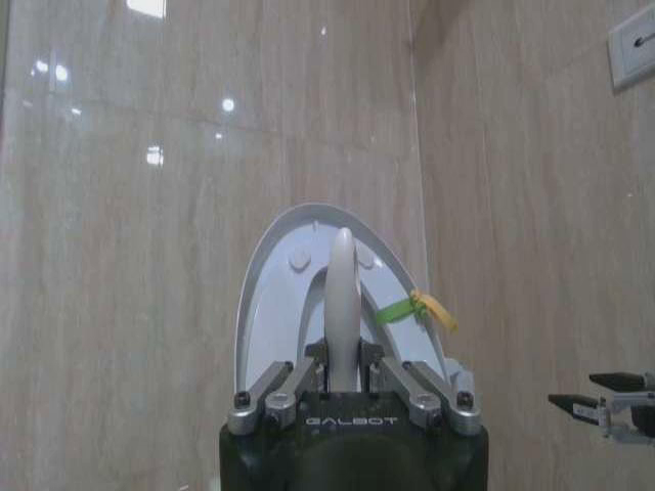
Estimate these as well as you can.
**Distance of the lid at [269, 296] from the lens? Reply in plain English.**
The lid at [269, 296] has a depth from the camera of 557 mm.

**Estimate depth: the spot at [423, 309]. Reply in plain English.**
The spot at [423, 309] is at a depth of 617 mm.

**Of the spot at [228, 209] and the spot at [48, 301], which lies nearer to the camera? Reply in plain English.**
Between the spot at [228, 209] and the spot at [48, 301], the one that comes first in depth is the spot at [48, 301].

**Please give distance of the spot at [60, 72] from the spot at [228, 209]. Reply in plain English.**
Straight-line distance, the spot at [60, 72] to the spot at [228, 209]: 408 mm.

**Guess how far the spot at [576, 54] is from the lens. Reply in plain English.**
The camera is separated from the spot at [576, 54] by 723 mm.

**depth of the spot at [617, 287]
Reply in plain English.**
Seen from the camera, the spot at [617, 287] lies at a depth of 631 mm.

